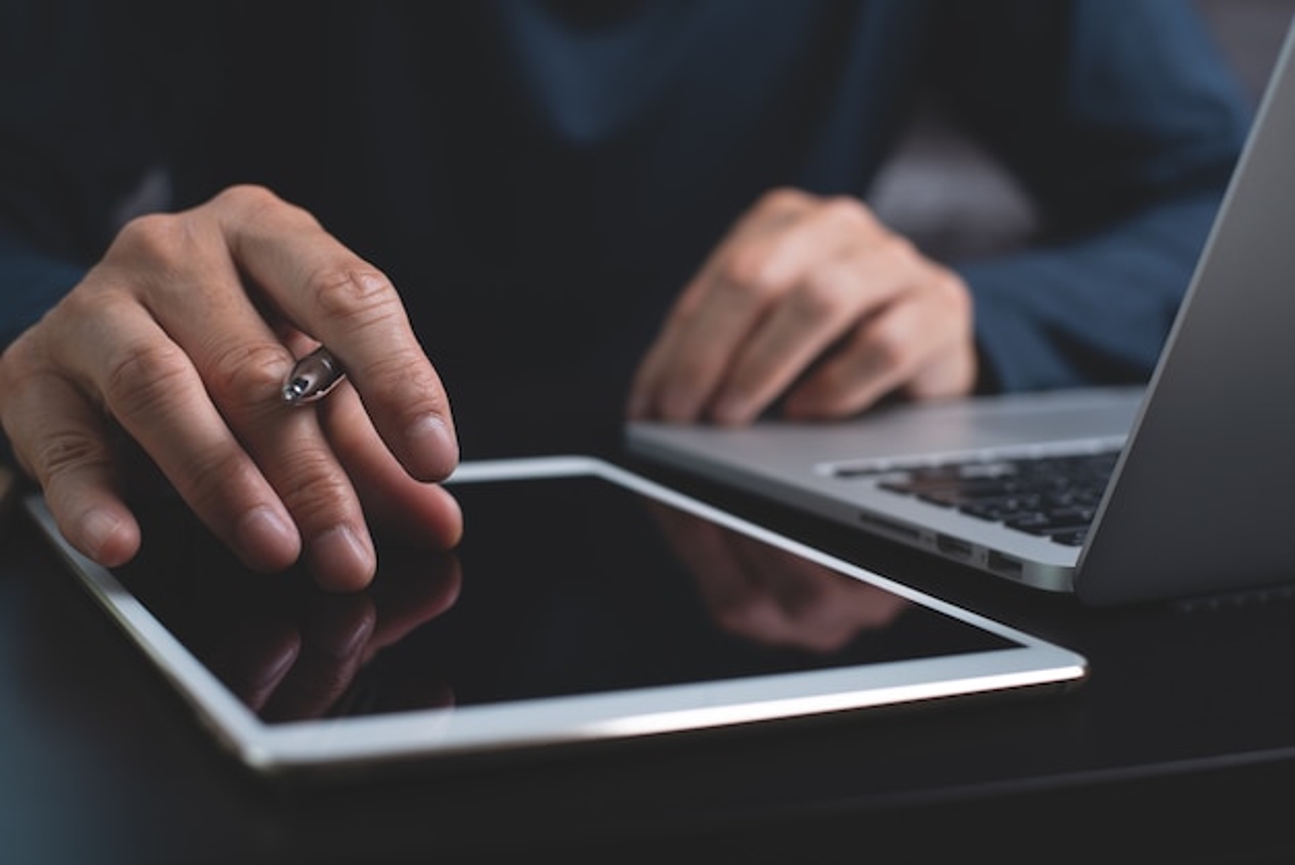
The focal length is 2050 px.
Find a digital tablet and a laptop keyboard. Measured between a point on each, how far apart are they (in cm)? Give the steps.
Digital tablet: at (540, 632), depth ≈ 42.8 cm
Laptop keyboard: at (1018, 491), depth ≈ 55.1 cm
Offset across the image ≈ 12.5 cm
Depth offset = 55.1 − 42.8 = 12.3 cm
Straight-line distance = √(offset across the image² + depth offset²) = √(12.5² + 12.3²) = 17.5 cm
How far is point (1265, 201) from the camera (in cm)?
41.4
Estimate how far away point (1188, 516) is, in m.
0.440
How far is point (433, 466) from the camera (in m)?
0.469
